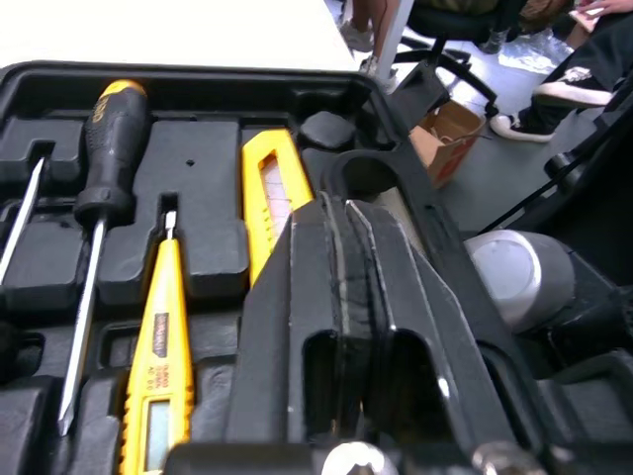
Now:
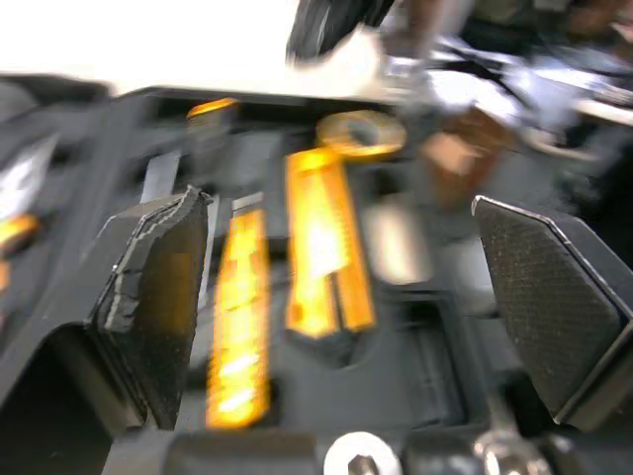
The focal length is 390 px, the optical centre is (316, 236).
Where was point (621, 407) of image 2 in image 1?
on the gripper
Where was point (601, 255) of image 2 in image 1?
on the gripper
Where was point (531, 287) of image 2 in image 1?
on the gripper
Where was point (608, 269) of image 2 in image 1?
on the gripper
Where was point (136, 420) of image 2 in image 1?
on the gripper
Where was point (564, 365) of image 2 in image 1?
on the gripper
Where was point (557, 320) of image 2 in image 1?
on the gripper
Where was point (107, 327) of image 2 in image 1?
on the gripper
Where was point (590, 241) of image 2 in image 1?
on the gripper
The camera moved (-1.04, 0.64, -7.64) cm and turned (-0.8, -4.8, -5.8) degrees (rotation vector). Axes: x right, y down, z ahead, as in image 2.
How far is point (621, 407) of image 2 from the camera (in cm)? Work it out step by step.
In image 1: it moves with the camera, so can't triangulate
Depth ≈ 5.8 cm
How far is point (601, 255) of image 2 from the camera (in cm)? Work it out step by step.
In image 1: it moves with the camera, so can't triangulate
Depth ≈ 6.5 cm
